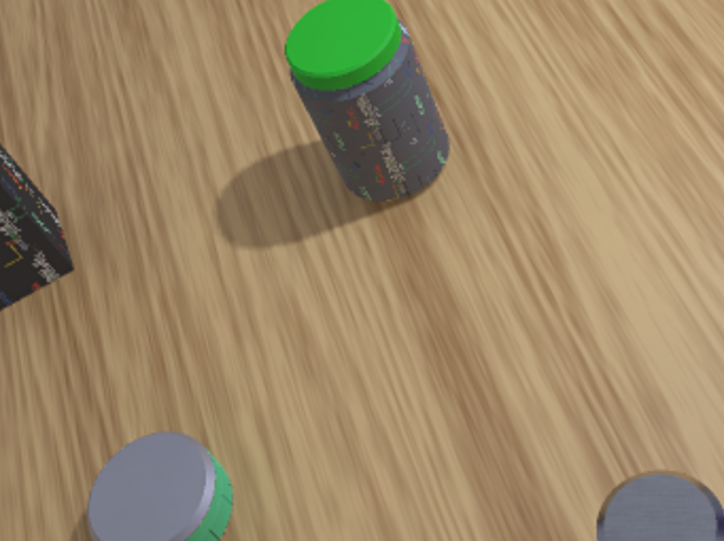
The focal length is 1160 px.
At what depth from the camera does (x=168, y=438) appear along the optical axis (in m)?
0.708

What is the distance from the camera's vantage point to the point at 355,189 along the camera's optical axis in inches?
31.90

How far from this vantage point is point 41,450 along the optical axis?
781 mm

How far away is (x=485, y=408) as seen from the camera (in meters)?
0.690

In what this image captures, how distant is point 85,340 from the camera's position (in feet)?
2.716

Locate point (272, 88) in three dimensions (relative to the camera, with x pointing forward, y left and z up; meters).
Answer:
(0.925, 0.071, 0.145)

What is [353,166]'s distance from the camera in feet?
2.570

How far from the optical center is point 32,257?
851 mm

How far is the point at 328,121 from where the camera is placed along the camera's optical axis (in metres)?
0.752

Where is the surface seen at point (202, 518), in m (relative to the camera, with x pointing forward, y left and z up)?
(0.671, 0.092, -0.144)

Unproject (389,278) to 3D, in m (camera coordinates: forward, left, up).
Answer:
(0.772, -0.018, -0.006)

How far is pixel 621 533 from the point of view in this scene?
0.478 m
